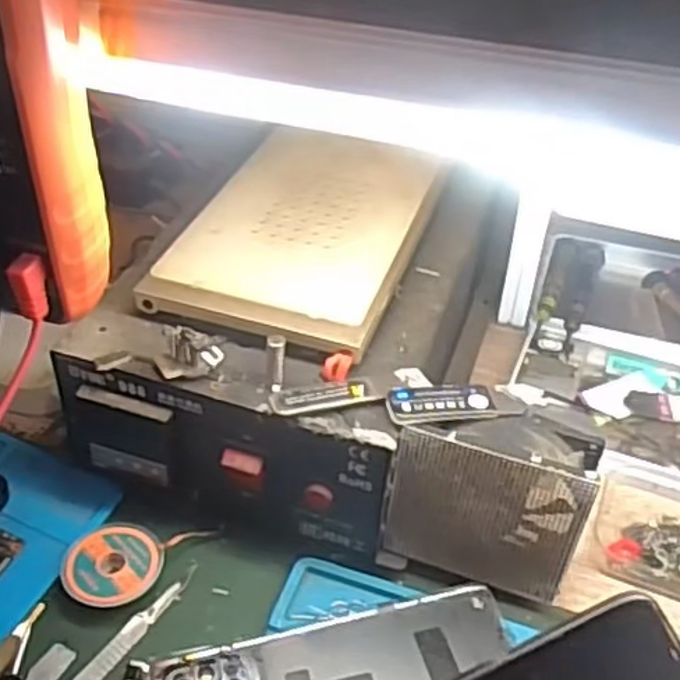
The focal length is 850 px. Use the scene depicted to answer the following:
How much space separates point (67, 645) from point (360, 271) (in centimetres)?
21.5

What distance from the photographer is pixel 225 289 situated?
39.0 centimetres

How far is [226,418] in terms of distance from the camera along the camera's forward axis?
1.214ft

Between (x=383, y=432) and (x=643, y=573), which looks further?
(x=643, y=573)

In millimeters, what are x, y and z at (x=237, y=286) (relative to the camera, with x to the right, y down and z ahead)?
(-48, -25, 393)

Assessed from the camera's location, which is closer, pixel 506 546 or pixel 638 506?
pixel 506 546

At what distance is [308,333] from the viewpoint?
0.372m

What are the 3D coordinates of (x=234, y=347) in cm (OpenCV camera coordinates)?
(-4.9, 0.4, 38.9)

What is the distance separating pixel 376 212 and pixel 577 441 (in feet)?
0.526

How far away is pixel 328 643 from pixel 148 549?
0.093 metres

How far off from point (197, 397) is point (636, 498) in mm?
233

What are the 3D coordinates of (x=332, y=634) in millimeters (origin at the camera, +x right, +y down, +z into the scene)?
(-4, 127, 369)

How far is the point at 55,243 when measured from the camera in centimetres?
29.2

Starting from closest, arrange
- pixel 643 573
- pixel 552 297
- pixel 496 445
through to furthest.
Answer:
pixel 496 445
pixel 643 573
pixel 552 297

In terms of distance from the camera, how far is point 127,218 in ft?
1.889

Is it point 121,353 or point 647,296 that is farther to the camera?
point 647,296

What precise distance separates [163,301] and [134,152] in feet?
0.691

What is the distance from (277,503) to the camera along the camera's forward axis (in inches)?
15.57

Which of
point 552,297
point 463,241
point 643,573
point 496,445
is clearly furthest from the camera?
point 552,297

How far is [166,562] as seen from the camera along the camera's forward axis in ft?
1.291

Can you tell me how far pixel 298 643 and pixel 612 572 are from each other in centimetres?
15.5

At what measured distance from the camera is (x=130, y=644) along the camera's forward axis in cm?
36.6

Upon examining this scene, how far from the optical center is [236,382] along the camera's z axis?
37.1 centimetres
